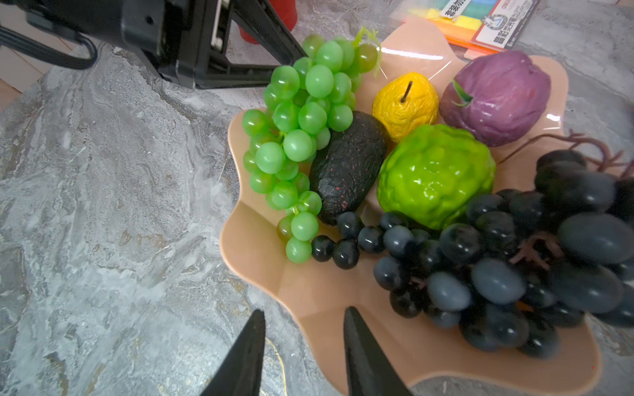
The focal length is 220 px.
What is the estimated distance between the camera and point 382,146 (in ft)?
0.53

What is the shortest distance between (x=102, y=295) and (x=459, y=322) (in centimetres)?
29.5

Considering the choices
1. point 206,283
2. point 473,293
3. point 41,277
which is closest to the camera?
point 473,293

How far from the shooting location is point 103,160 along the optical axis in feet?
0.94

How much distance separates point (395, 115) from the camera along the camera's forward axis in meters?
0.17

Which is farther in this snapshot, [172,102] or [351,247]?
[172,102]

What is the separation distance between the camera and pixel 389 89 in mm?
171

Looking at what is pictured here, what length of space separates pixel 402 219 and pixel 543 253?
0.06 m

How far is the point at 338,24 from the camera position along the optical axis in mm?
313

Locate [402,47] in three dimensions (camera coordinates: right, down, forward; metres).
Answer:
(0.090, -0.122, 0.198)

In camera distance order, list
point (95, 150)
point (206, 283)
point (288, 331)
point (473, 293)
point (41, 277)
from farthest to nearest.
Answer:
point (95, 150)
point (41, 277)
point (206, 283)
point (288, 331)
point (473, 293)

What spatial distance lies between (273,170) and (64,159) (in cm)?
34.6

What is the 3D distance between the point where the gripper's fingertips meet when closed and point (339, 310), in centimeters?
6.1

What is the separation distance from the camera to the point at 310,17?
1.080 ft

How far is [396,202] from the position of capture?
0.14 m

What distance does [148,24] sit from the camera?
9.1 centimetres

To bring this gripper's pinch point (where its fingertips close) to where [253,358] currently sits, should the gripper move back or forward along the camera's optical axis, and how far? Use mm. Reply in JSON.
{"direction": "back", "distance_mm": 27}

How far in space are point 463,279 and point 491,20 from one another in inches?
11.41

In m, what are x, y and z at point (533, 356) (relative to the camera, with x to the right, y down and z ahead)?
(0.106, 0.070, 0.102)

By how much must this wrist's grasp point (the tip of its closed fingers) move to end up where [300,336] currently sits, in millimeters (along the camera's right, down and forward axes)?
(0, 56, 82)

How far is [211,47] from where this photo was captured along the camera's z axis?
4.75 inches

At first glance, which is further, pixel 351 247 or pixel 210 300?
pixel 210 300

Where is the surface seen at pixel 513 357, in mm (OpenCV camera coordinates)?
(104, 75, 109)

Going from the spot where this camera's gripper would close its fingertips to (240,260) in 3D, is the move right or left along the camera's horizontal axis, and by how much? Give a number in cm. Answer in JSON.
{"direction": "left", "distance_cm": 3.8}

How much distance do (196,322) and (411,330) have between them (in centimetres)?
17.0

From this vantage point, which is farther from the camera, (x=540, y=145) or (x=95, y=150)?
(x=95, y=150)

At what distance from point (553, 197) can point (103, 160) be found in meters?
0.42
